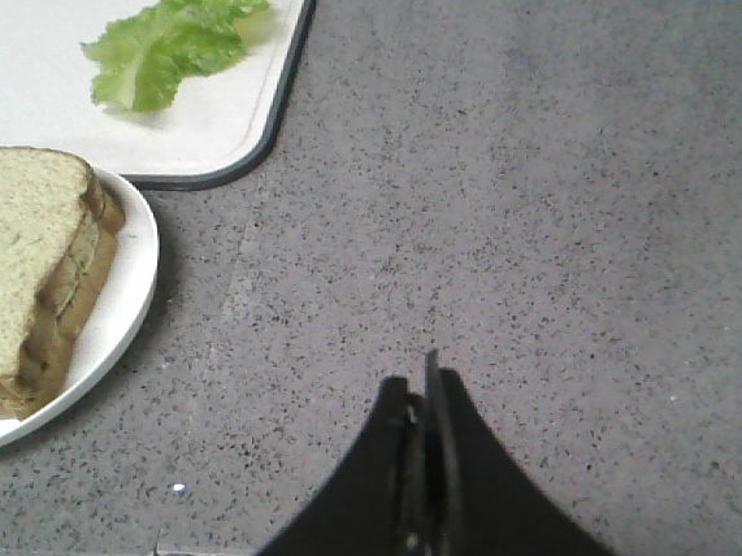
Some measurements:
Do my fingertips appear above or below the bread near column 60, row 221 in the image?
below
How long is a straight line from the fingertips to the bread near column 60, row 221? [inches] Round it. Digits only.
11
